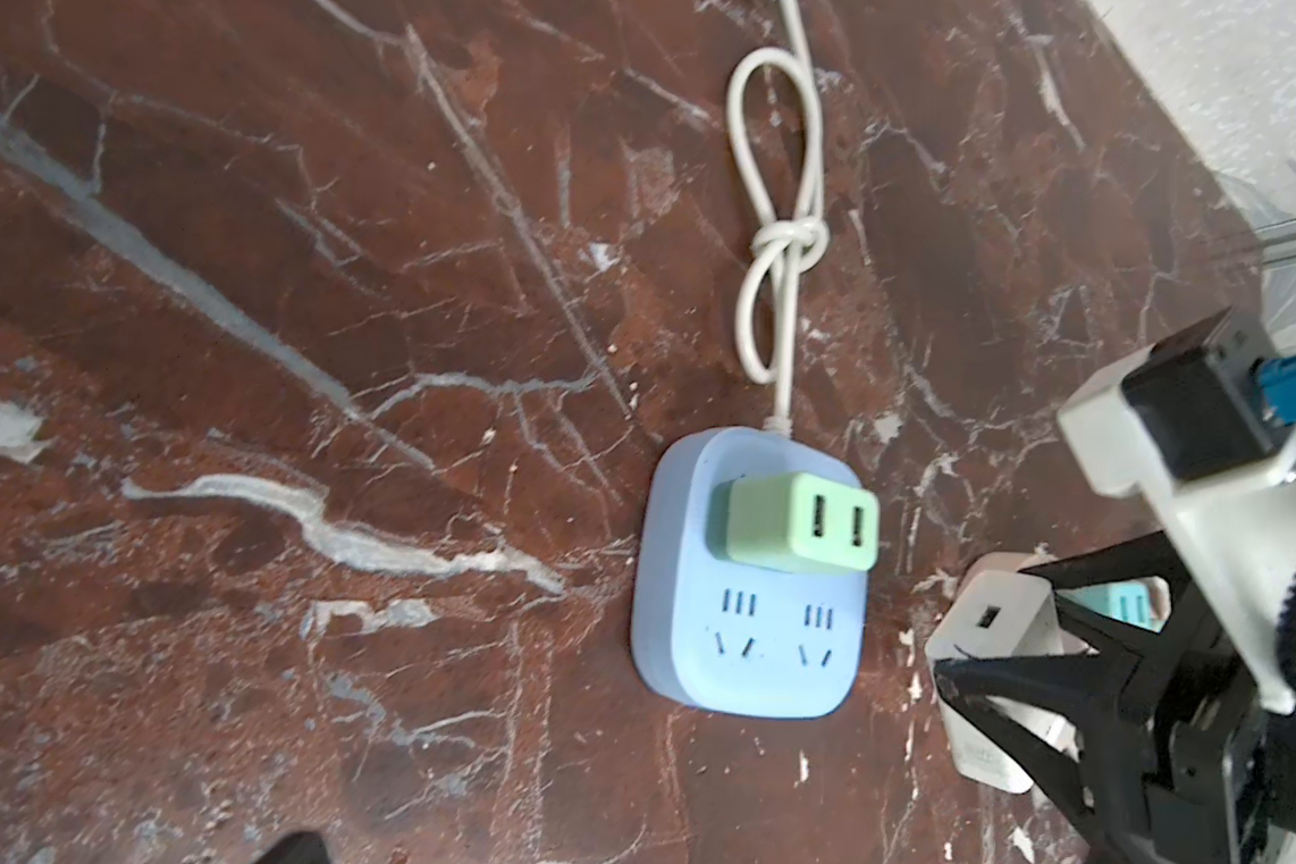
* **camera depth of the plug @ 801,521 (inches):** 9
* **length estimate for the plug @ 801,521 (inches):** 2
